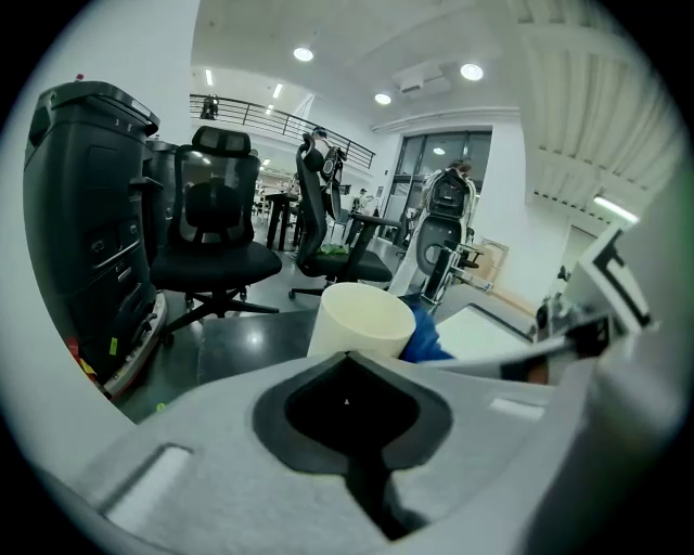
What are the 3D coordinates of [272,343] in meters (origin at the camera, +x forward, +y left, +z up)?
(0.180, 0.089, -0.083)

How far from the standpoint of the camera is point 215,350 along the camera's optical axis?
14.1 cm

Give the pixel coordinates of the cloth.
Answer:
[425,339]

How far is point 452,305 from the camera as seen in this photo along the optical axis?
46.6cm

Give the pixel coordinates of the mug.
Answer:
(364, 321)

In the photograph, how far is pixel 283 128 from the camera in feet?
12.552

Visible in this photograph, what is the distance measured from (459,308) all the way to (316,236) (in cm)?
71.8

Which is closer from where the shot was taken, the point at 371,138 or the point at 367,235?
the point at 367,235

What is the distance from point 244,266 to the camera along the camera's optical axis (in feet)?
1.842

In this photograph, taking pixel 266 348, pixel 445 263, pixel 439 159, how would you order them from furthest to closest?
1. pixel 439 159
2. pixel 445 263
3. pixel 266 348

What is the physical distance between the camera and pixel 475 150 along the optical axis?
3.404 metres

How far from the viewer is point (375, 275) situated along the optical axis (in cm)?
90.9

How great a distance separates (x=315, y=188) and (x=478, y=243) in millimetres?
4450

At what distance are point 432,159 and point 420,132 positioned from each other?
44.91 inches

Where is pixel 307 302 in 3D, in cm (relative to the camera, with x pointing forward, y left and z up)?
(122.3, 29.8, -21.6)

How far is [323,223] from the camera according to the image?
3.150ft

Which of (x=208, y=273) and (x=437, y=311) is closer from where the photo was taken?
(x=437, y=311)

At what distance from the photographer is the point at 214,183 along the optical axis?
2.277 feet

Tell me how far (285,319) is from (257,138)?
18.520 feet
